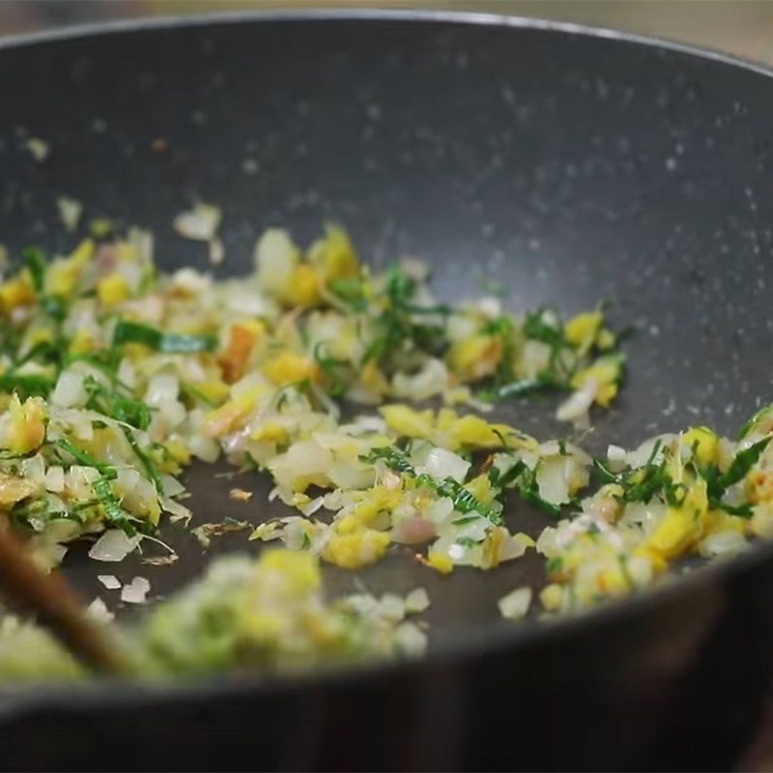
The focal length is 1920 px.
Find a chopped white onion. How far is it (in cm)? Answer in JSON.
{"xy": [113, 546], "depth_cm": 42.4}
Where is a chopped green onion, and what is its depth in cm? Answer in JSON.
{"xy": [161, 339], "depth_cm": 49.0}
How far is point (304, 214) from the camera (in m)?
0.524
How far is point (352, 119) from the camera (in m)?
0.517
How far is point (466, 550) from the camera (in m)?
0.416
